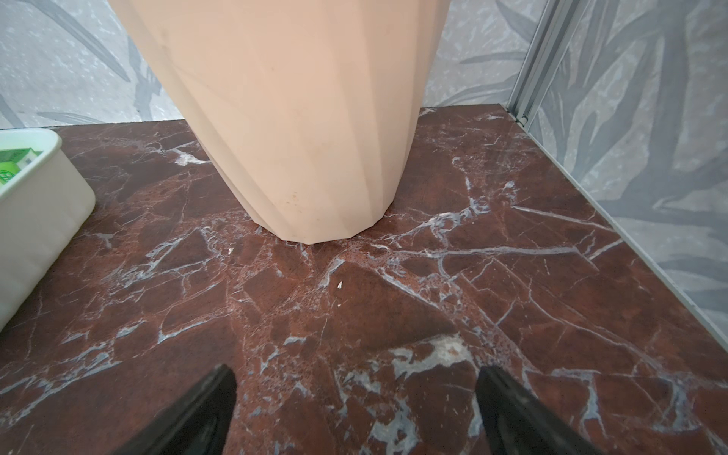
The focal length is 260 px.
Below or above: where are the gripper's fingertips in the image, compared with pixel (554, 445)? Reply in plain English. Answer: In the image, the gripper's fingertips are above pixel (554, 445).
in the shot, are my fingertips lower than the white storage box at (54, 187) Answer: Yes.
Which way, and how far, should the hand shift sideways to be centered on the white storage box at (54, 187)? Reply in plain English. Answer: With respect to the gripper tips, the lateral displacement of the white storage box at (54, 187) is 10.3 in left.
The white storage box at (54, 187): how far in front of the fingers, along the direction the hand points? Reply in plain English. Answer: Counting only the direction the gripper points, the white storage box at (54, 187) is ahead of the jaw tips by 5.8 in.
